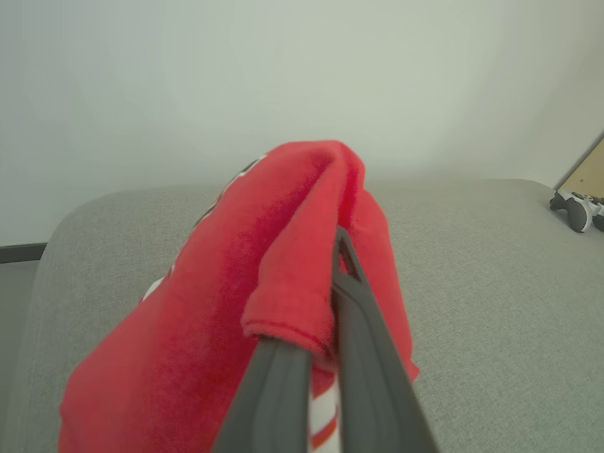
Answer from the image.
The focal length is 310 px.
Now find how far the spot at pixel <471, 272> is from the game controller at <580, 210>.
378 millimetres.
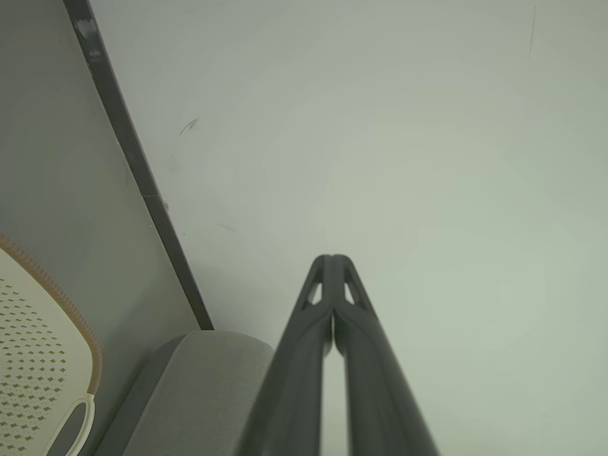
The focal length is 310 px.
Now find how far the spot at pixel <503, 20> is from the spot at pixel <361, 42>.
183 millimetres.
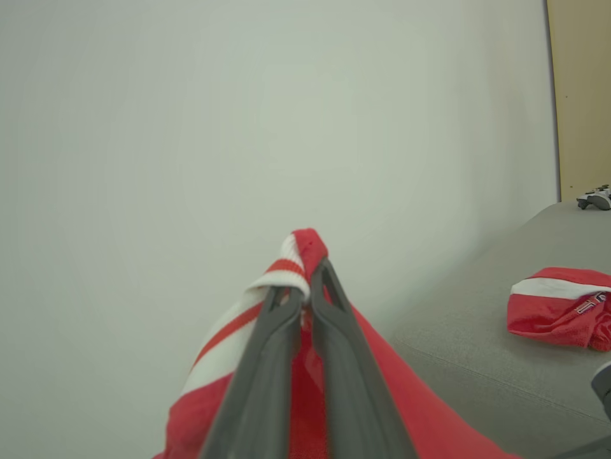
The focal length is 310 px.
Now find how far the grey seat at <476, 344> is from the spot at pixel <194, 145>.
701 millimetres.
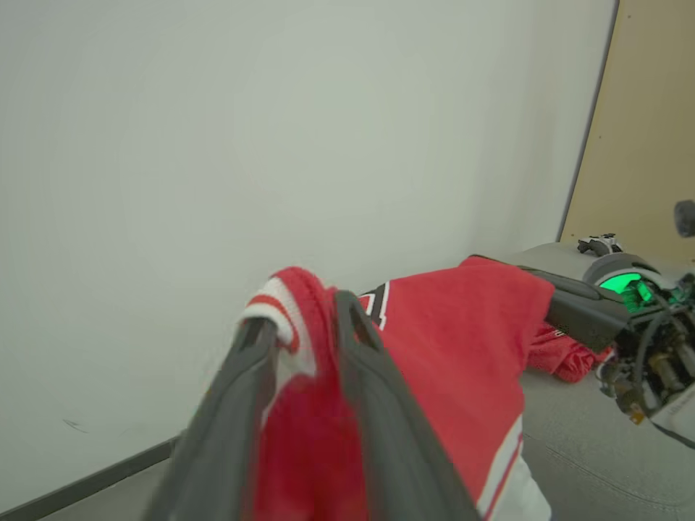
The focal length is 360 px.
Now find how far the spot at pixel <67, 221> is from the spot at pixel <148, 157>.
172 millimetres.
